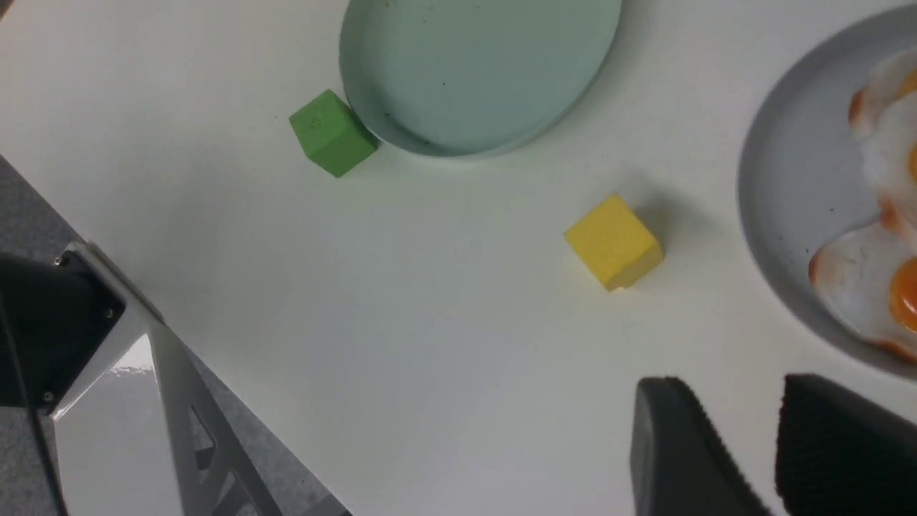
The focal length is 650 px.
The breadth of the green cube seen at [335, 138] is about 3.9 cm.
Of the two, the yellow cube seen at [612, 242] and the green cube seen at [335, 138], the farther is the green cube.
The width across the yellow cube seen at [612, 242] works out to 3.4 cm.
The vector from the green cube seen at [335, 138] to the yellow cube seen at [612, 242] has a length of 18.7 cm.
